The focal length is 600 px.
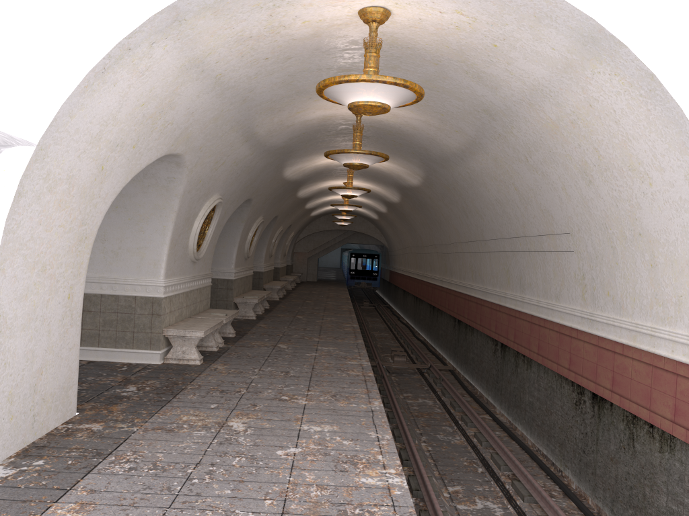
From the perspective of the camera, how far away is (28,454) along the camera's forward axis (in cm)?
480

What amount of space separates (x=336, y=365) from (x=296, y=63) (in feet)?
15.5

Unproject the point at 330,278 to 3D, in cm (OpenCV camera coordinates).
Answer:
(-99, 140, 4078)

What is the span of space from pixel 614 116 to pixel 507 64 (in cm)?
119

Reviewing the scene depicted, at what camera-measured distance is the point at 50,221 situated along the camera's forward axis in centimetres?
499

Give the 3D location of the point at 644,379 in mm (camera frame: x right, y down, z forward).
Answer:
(2957, 1198, 5886)

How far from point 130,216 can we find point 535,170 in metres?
5.59

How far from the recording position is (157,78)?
5.24 meters

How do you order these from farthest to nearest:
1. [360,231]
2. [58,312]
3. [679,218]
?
[360,231] > [58,312] > [679,218]

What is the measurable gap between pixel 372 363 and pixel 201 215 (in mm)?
6736

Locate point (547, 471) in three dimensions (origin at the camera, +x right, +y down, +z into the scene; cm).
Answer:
(268, 283, 787)

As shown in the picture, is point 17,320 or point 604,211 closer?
point 17,320

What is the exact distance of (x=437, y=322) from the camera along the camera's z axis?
18192 millimetres

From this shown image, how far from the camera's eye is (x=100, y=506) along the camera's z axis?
3929 millimetres

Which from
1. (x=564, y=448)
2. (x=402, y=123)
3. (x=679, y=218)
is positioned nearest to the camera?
(x=679, y=218)

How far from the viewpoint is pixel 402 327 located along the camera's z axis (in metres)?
23.5

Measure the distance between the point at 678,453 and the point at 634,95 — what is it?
3.22 m

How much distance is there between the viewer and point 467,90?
7049 mm

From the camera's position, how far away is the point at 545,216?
8135 millimetres

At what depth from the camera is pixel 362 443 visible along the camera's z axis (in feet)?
18.3

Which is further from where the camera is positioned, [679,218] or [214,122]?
[214,122]

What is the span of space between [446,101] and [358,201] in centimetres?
1734

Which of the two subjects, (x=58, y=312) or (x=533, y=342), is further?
(x=533, y=342)
